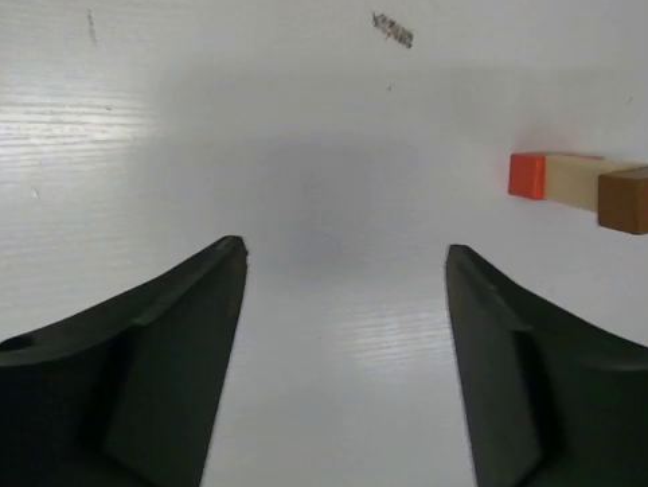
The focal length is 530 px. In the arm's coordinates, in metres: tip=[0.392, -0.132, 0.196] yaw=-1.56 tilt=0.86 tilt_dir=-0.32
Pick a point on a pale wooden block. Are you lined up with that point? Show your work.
Pale wooden block: at (572, 175)
Where the gripper would land if lowered vertically: (247, 196)
Error right in the image ≈ 0.192 m
Error up in the image ≈ 0.013 m
Image right, in the arm's axes = (cos(yaw), sin(yaw)) = (cos(-1.56), sin(-1.56)) = (0.011, -1.000)
Image up, in the arm's axes = (-sin(yaw), cos(yaw)) = (1.000, 0.011)
Move = error right × image right + error up × image up = 0.192 × (0.011, -1.000) + 0.013 × (1.000, 0.011) = (0.015, -0.192) m
Goal = tip + move = (0.392, -0.132) + (0.015, -0.192) = (0.407, -0.324) m
Length of the move = √(0.015² + (-0.192)²) = 0.193 m
Lined up (within 0.02 m)? 0.193 ≥ 0.02, so no
